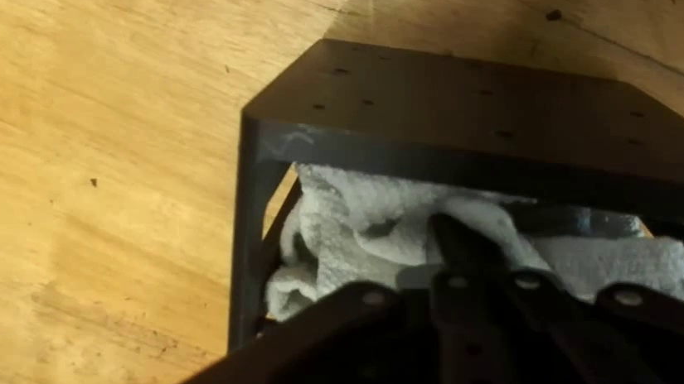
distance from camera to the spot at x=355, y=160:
149 millimeters
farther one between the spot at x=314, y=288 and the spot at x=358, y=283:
The spot at x=314, y=288
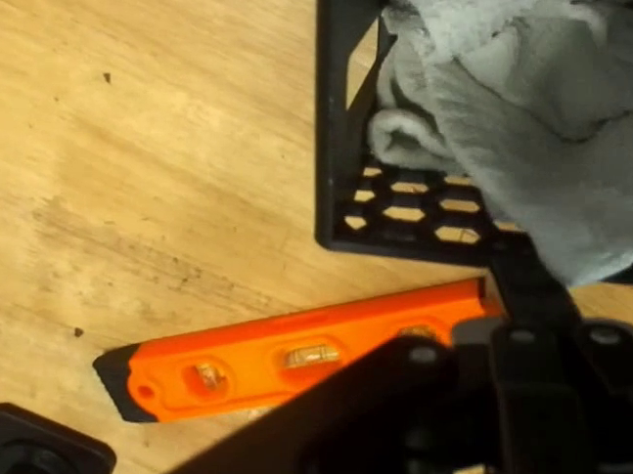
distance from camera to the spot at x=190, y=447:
418 millimeters
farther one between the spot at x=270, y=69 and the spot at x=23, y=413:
The spot at x=23, y=413
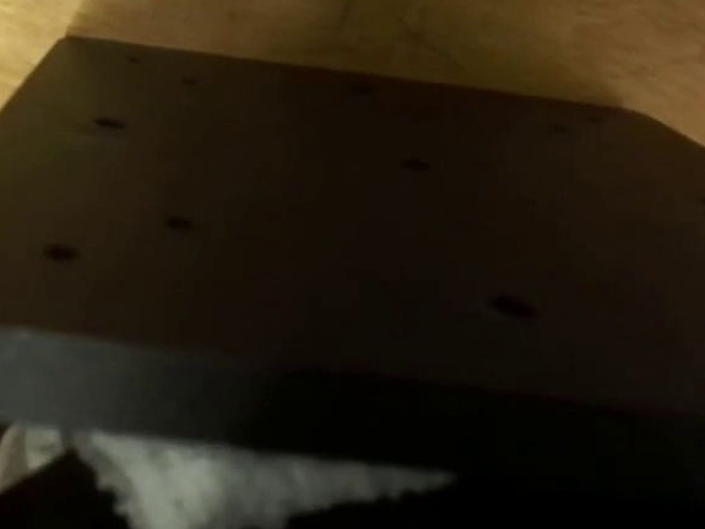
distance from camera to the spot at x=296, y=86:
190 millimeters
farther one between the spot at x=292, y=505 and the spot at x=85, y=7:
The spot at x=85, y=7
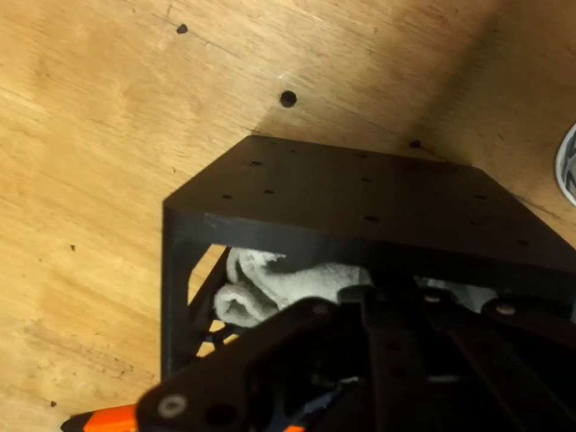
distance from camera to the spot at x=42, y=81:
271 millimeters
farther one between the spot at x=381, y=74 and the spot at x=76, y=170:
The spot at x=76, y=170
